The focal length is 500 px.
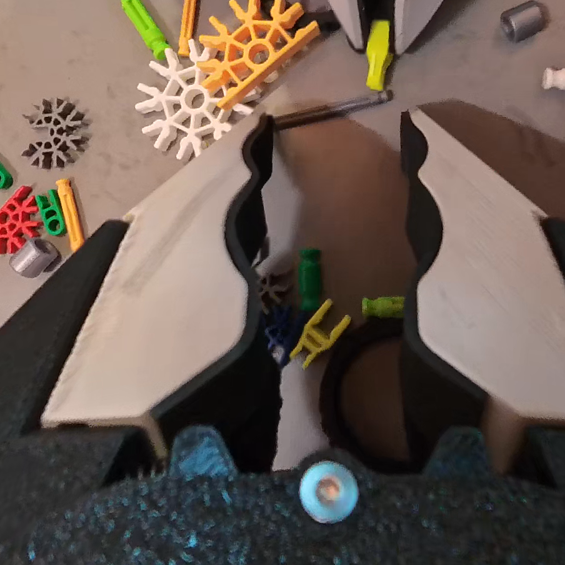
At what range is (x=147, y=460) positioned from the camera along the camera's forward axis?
0.072 metres

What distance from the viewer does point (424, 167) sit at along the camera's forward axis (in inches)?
3.94

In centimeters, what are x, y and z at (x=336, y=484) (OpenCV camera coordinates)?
(0.6, 2.0, 5.8)

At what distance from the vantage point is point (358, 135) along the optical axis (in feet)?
0.480

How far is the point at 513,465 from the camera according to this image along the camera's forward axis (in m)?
0.069

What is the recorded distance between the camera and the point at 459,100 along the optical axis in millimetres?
138

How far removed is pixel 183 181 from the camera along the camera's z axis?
0.104 metres

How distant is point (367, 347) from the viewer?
0.153 meters

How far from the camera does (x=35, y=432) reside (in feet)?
0.230

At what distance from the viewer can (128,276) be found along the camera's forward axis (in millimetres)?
86
